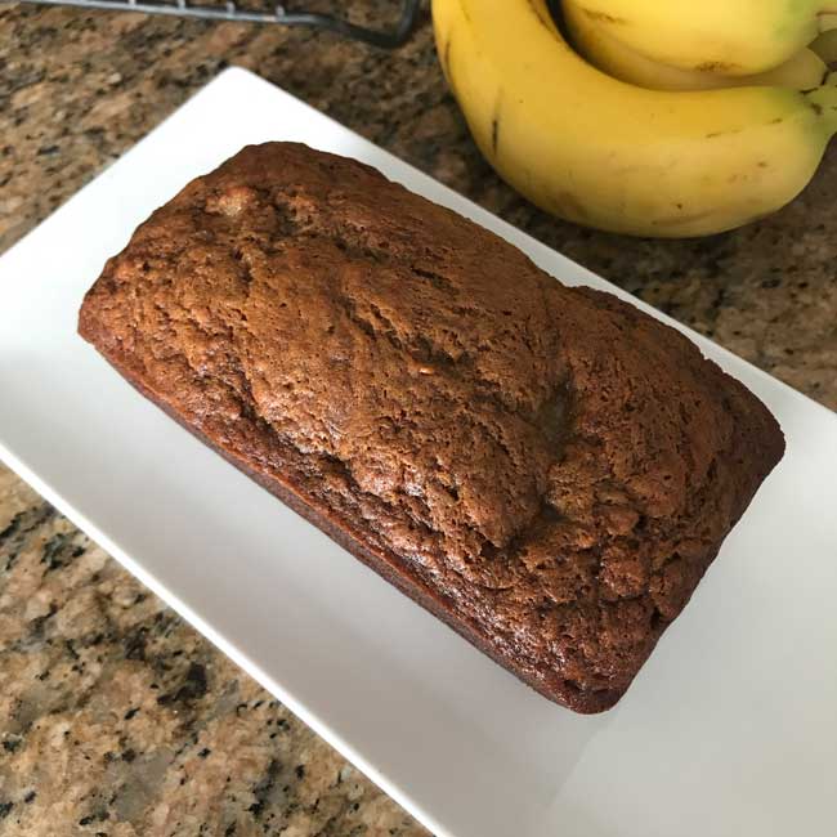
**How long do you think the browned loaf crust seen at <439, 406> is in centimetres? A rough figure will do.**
It's about 20 cm long.

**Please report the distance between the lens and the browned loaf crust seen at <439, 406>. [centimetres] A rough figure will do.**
About 41 cm.

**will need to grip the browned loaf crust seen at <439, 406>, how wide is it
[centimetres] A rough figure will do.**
Maybe 10 cm.

